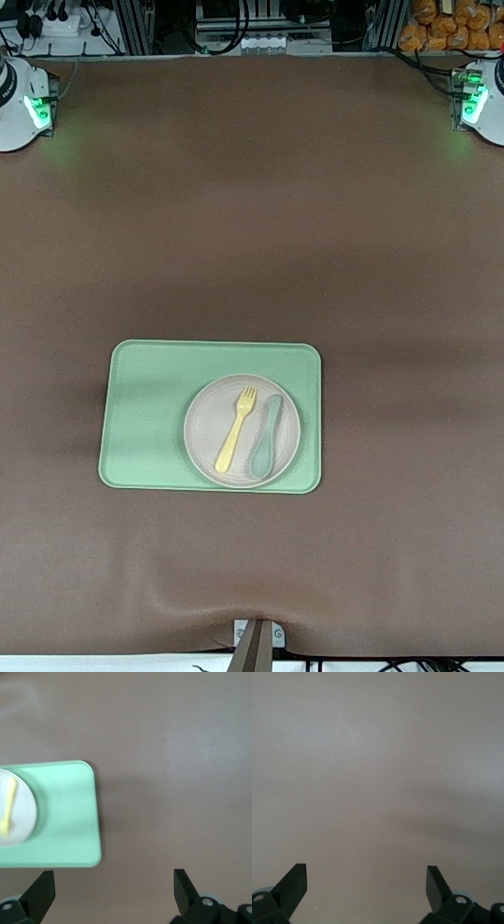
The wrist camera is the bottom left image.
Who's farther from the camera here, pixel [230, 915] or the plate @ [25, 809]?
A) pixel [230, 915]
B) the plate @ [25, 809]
B) the plate @ [25, 809]

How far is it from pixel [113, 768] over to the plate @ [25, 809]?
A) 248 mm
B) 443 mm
A) 248 mm

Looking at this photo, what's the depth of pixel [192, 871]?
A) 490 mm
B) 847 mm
A) 490 mm

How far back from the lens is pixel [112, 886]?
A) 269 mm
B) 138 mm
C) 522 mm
C) 522 mm

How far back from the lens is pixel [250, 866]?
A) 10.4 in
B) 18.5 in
B) 18.5 in

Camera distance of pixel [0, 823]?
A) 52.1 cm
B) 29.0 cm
A) 52.1 cm

